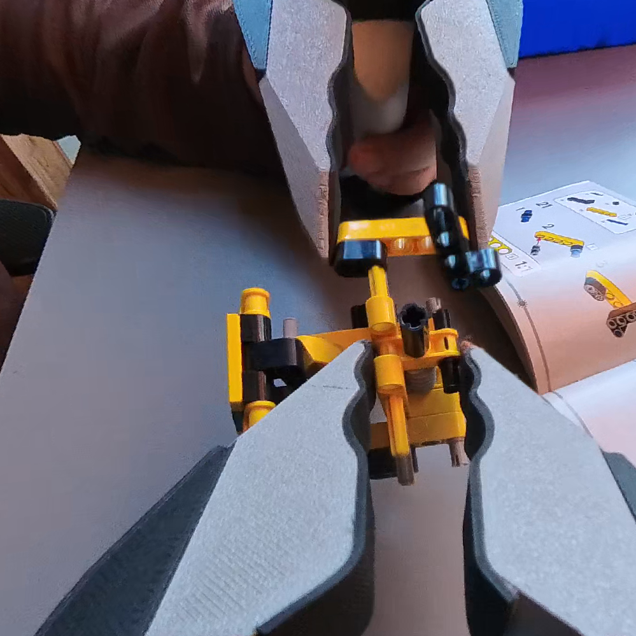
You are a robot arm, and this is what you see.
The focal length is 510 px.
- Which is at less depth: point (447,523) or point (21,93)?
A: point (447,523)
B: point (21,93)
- A: point (447,523)
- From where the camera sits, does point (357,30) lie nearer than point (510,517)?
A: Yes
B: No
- B: No
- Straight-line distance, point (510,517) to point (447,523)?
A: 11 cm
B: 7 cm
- A: 11 cm
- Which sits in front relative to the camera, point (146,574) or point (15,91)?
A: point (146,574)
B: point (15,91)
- A: point (146,574)
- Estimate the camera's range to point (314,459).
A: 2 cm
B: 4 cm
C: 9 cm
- C: 9 cm
